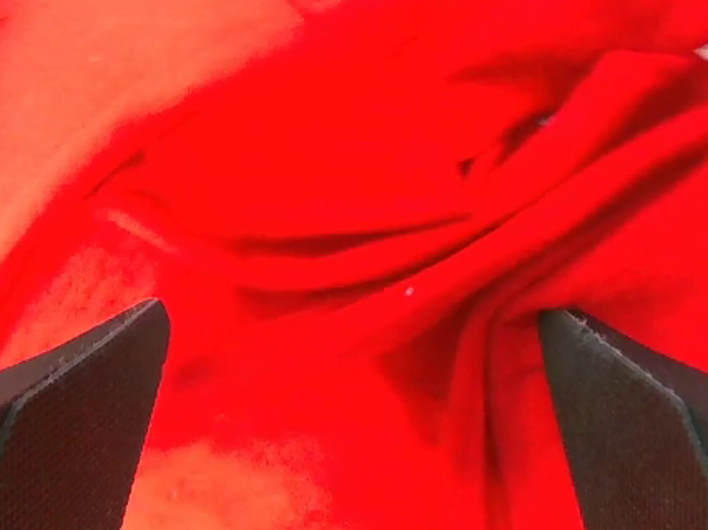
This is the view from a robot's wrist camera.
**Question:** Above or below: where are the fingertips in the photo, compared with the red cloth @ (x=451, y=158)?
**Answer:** below

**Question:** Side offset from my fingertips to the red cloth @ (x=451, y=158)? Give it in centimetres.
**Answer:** right 2.2

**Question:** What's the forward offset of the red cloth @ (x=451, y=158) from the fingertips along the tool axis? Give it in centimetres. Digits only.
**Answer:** 2.2

